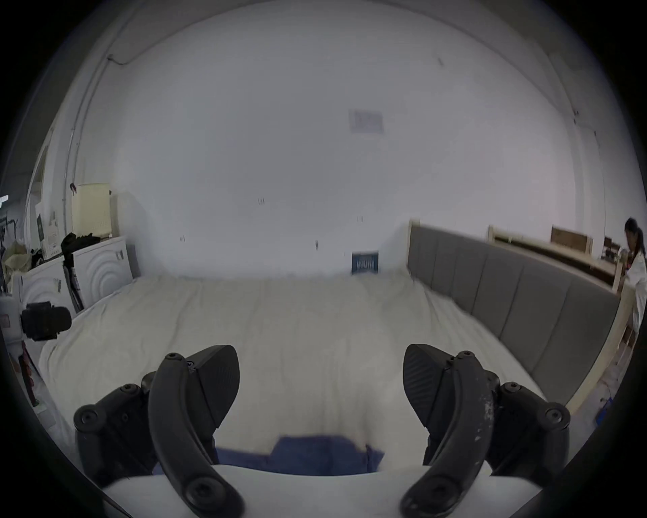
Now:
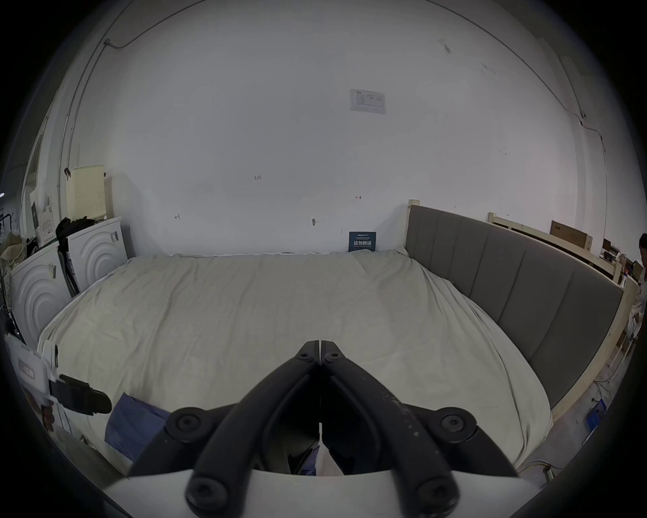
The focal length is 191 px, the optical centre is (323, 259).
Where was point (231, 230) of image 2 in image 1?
[236, 253]
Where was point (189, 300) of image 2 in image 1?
[197, 322]
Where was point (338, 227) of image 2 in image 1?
[341, 248]
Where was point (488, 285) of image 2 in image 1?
[488, 302]
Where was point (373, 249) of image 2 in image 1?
[376, 270]
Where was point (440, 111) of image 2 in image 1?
[437, 129]
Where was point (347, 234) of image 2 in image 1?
[350, 256]
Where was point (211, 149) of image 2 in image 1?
[216, 172]
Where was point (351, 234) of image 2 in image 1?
[354, 256]
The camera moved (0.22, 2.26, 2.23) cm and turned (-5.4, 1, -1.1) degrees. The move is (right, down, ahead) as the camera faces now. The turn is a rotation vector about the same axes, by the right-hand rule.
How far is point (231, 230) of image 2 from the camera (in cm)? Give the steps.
Same point in image 1: (236, 253)
Lens distortion: too large to triangulate
Depth by eye ≈ 114.4 cm
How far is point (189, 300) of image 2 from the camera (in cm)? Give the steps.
Same point in image 1: (197, 322)
Lens distortion: too large to triangulate
Depth by eye ≈ 59.2 cm
